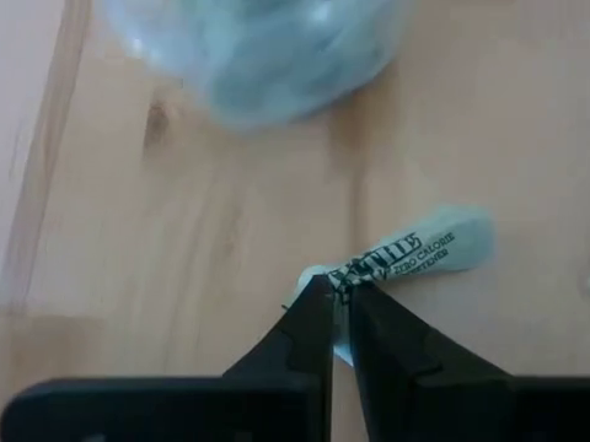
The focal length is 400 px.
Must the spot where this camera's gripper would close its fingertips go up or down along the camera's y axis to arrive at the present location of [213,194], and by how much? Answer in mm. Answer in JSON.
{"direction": "up", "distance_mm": 29}

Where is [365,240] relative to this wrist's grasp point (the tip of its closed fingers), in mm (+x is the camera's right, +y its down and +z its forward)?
(8, -14, 9)

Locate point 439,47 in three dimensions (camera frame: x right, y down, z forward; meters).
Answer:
(0.048, -0.058, 0.132)

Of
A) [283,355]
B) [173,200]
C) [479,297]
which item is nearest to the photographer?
[283,355]

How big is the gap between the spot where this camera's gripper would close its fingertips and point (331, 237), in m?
0.018

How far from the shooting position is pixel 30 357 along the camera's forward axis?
0.123 metres

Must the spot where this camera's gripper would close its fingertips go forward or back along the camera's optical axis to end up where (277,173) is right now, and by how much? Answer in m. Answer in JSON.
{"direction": "forward", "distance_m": 0.019}

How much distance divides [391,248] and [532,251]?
1.61 inches

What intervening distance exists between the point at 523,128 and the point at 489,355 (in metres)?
0.069

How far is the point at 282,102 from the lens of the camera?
0.394ft

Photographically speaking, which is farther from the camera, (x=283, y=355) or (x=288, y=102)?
(x=288, y=102)

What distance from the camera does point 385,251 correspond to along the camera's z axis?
10.7 centimetres

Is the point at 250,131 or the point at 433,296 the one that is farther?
the point at 250,131

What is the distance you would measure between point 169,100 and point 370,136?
72 millimetres

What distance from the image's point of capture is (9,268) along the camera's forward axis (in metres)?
0.132

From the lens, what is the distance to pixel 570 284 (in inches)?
4.17

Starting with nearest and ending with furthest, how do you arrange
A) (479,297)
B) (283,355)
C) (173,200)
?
(283,355) < (479,297) < (173,200)

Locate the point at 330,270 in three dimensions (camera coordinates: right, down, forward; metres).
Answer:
(0.010, 0.014, 0.114)

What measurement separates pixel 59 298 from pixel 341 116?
10.7cm

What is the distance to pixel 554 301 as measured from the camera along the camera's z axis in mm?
105

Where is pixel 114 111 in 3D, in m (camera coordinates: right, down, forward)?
(-0.064, -0.039, 0.144)

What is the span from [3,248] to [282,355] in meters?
0.120

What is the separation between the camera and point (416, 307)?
11.0 cm

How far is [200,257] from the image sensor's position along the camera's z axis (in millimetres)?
124

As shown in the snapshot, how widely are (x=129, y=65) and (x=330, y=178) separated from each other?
88 mm

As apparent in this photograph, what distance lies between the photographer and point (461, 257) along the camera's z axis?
109 millimetres
